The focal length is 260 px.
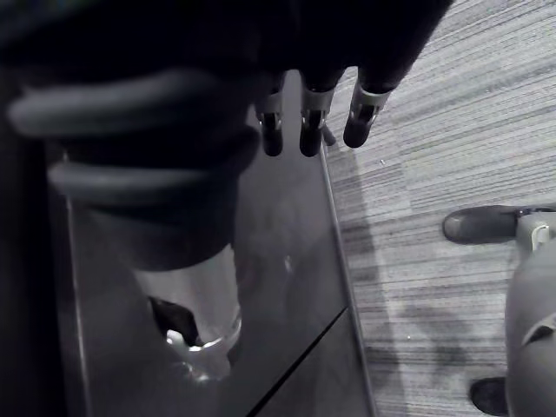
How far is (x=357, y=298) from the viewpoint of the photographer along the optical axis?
1.978 ft

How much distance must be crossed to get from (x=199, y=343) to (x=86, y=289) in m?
0.056

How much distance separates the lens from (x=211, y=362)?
0.280 feet

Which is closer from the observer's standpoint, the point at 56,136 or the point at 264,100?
the point at 56,136

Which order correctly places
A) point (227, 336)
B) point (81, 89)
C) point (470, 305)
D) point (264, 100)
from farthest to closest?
point (470, 305) → point (264, 100) → point (227, 336) → point (81, 89)

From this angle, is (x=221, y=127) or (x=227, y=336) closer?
(x=221, y=127)

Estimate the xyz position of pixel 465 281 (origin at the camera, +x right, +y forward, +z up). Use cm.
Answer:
(38.3, 51.5, -12.5)

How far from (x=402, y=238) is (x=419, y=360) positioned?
0.251m

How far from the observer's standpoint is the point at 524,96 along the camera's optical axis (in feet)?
1.592

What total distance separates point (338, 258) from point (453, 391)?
37.5 centimetres

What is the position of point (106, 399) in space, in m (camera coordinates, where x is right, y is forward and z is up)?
(-0.068, 0.107, -0.075)

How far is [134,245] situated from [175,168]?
0.073ft

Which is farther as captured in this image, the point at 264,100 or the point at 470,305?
the point at 470,305

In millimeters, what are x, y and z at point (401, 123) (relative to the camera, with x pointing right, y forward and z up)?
(289, 580, 210)

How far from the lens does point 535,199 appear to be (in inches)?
18.48

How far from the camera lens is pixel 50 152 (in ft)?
0.349

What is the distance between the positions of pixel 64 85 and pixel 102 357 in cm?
10.5

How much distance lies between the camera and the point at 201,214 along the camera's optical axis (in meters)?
0.059

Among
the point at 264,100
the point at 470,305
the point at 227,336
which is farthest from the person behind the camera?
the point at 470,305

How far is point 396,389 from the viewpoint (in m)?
0.554

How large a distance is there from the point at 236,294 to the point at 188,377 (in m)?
0.089

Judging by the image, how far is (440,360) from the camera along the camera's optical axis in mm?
522

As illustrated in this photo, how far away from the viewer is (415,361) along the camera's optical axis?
541 mm
